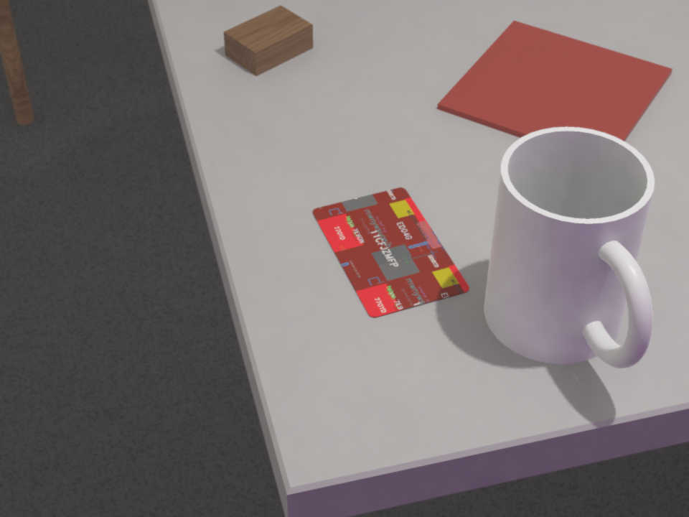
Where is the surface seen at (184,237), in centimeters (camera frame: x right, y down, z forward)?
(-23.3, -3.1, 171.9)

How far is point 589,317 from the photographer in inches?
20.91

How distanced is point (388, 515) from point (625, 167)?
0.908m

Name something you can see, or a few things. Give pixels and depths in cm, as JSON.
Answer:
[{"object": "mug", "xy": [567, 258], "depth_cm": 50.5}, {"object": "tile", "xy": [554, 85], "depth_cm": 70.7}]

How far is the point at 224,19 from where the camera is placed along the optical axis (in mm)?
767

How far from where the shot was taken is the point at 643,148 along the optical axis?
26.36 inches

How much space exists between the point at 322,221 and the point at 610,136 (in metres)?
0.163

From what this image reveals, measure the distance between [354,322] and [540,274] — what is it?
10.0 cm

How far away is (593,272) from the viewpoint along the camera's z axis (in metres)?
0.511

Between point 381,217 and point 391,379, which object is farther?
point 381,217

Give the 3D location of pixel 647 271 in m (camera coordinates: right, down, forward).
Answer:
(0.154, 0.006, 0.596)

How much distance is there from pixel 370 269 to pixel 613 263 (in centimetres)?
14.3

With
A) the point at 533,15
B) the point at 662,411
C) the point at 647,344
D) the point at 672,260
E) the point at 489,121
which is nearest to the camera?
the point at 647,344

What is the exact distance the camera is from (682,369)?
0.549 metres

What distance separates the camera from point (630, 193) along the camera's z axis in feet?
1.757

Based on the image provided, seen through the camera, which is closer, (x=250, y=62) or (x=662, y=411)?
(x=662, y=411)

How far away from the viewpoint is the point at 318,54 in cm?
73.7

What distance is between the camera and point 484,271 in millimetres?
596
